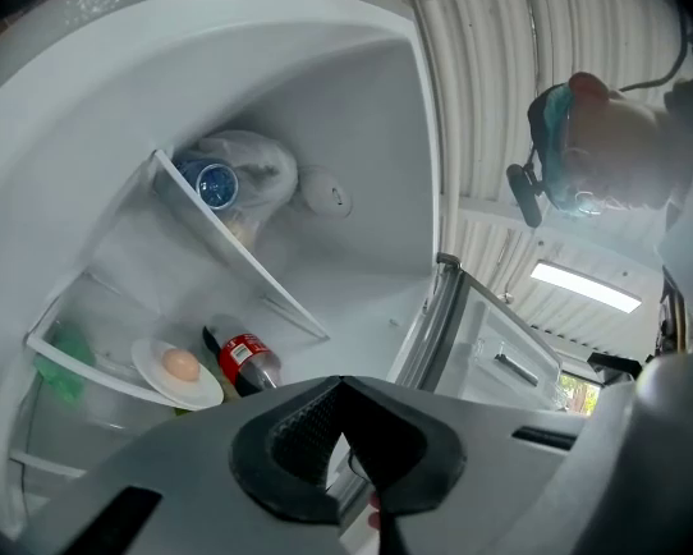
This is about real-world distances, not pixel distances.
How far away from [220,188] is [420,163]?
0.851 feet

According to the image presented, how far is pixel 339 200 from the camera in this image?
35.1 centimetres

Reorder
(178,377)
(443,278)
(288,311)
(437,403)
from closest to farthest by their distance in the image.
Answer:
(437,403)
(178,377)
(443,278)
(288,311)

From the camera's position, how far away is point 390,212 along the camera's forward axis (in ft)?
1.067

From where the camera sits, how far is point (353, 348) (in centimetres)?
37.2

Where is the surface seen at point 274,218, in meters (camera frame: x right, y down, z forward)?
(-0.195, -0.163, 0.494)

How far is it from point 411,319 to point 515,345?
269 mm

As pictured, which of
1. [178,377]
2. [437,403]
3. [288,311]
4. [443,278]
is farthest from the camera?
[288,311]

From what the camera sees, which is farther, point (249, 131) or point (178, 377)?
point (249, 131)

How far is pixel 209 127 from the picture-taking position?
7.18 inches

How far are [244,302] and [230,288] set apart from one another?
0.204 ft

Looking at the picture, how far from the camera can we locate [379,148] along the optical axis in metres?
0.236

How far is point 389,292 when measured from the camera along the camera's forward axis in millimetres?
419

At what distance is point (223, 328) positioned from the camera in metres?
0.438

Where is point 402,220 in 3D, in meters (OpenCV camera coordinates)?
(0.098, -0.101, 0.329)

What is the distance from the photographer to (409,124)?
19.3 centimetres

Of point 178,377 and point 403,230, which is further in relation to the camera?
point 403,230

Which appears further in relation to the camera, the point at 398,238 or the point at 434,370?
the point at 398,238

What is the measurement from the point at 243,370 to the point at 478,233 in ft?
7.438

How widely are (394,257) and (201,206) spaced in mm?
362

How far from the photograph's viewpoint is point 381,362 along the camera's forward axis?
34.0 centimetres

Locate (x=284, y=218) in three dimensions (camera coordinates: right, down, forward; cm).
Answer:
(-16.7, -16.2, 49.7)

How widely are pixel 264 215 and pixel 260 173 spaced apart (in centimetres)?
9.8
